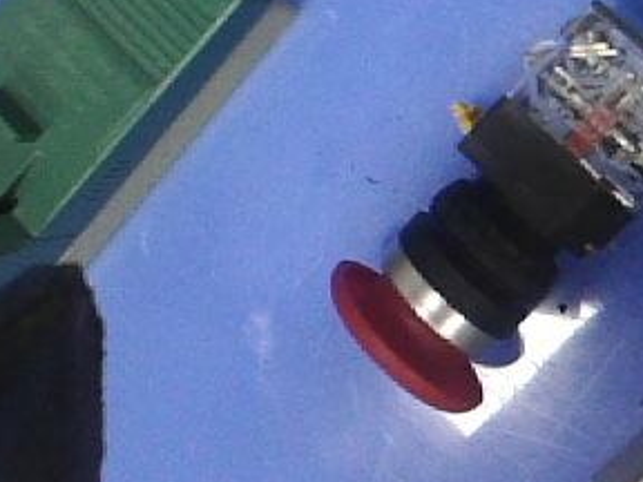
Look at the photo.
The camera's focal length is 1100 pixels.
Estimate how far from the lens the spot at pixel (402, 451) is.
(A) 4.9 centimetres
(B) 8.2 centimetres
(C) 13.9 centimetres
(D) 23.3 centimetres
(D) 23.3 centimetres
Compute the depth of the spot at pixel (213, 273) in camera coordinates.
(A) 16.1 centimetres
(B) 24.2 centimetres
(B) 24.2 centimetres
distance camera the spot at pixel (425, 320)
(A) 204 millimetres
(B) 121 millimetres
(A) 204 millimetres
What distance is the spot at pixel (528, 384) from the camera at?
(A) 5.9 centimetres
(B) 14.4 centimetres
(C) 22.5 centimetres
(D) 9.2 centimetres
(C) 22.5 centimetres
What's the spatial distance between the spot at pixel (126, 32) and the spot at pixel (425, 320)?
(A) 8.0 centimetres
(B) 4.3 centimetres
(A) 8.0 centimetres
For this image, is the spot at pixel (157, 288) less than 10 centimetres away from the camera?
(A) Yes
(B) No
(B) No
